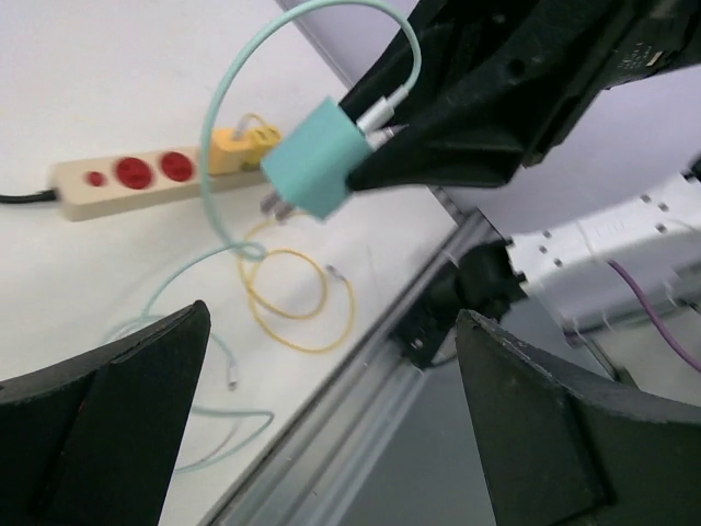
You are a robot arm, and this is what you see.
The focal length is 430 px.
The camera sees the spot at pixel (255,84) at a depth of 615 mm.
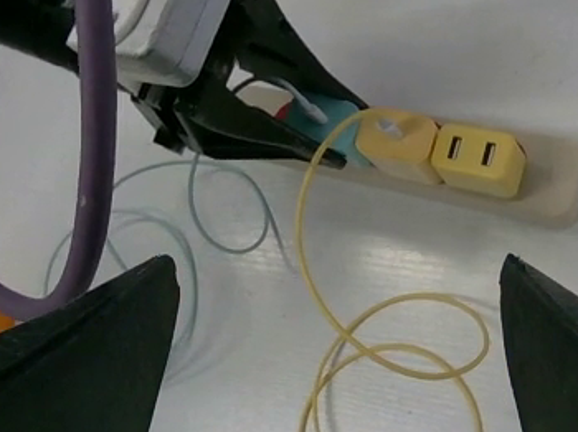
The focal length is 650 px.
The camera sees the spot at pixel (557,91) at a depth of 382 mm.
